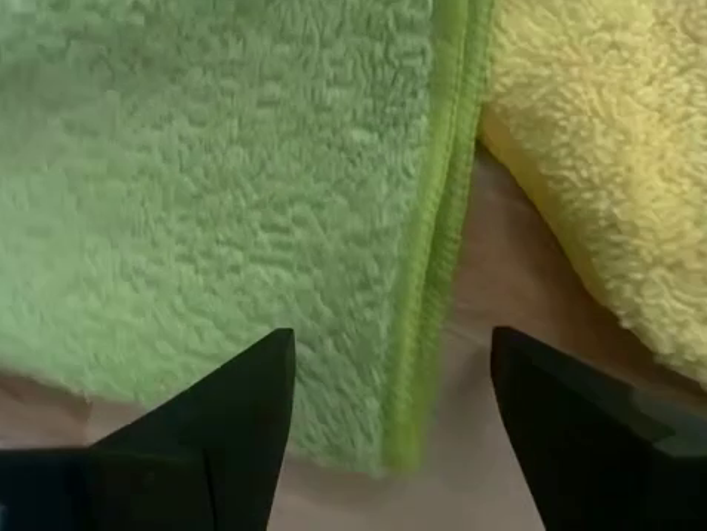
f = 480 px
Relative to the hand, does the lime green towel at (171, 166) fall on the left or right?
left
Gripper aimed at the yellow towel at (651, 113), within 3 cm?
No
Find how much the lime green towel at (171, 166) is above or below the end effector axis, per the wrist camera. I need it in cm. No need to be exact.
up by 4
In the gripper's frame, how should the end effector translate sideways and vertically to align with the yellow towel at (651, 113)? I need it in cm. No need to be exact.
right by 5 / up by 5
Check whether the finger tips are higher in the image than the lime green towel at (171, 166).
No
